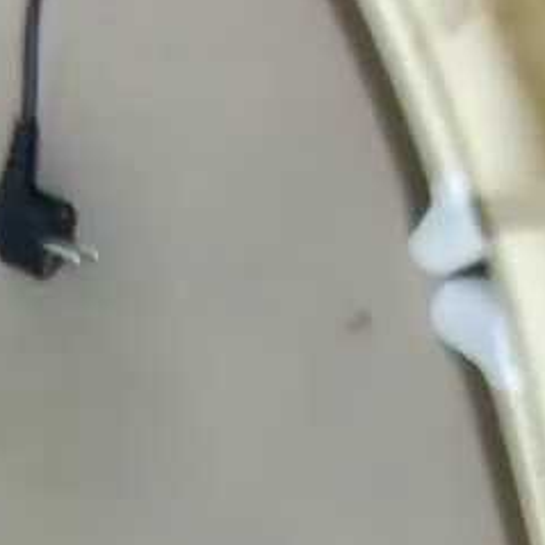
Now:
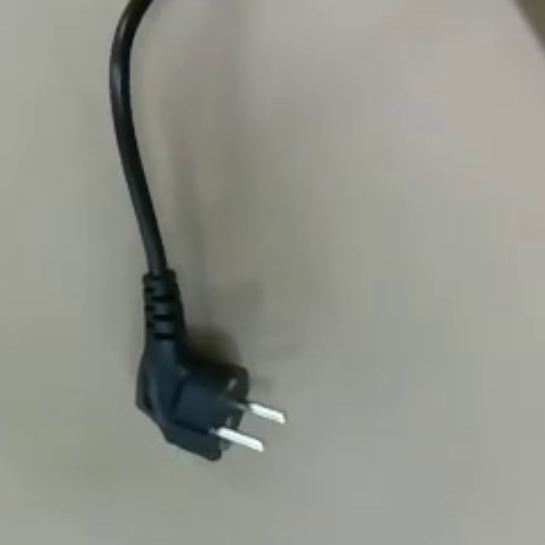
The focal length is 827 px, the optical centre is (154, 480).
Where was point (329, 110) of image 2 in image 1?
[178, 50]
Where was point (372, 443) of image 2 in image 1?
[163, 310]
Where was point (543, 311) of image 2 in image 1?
[318, 233]
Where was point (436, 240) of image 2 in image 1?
[240, 159]
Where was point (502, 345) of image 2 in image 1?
[281, 252]
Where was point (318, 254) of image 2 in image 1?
[147, 149]
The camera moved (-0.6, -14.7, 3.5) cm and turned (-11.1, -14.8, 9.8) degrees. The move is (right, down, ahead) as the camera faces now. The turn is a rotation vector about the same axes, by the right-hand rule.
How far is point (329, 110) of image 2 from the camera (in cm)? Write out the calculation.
Same point in image 1: (178, 50)
Lens distortion: too large to triangulate
Estimated depth ≈ 27.3 cm
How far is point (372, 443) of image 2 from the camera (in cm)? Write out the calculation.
Same point in image 1: (163, 310)
Lens distortion: too large to triangulate
Estimated depth ≈ 32.2 cm
